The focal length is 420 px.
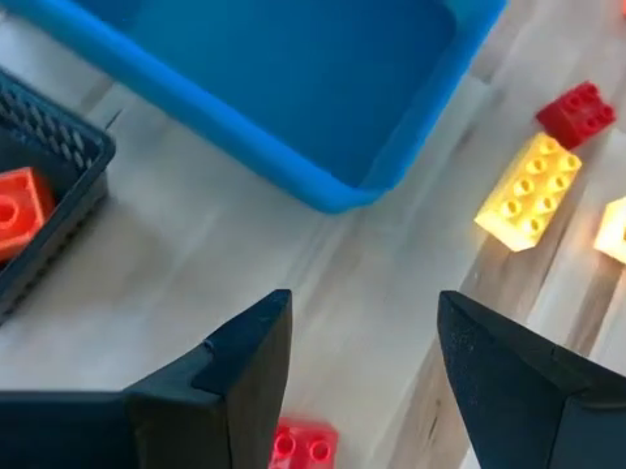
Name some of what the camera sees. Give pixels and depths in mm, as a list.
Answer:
- blue bin [307, 91]: 248 mm

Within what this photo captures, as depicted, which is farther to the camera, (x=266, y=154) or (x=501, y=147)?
(x=501, y=147)

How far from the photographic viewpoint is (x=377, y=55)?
260mm

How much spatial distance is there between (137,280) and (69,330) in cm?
3.8

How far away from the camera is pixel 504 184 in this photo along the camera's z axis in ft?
0.775

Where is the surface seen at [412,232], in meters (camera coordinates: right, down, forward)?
(0.057, -0.001, 0.238)

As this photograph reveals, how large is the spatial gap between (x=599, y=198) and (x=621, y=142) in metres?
0.047

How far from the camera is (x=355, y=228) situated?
235 millimetres

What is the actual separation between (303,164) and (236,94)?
0.094 metres

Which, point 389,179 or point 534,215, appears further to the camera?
point 534,215

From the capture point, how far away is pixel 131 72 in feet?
0.661

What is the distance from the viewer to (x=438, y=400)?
0.221 meters

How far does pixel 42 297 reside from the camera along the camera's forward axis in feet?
0.682

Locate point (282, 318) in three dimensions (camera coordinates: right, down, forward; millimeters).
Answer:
(-6, 18, 90)

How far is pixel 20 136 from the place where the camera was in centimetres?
21.8

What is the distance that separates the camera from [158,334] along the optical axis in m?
0.211

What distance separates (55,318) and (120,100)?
117 mm

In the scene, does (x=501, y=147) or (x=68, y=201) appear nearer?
(x=68, y=201)
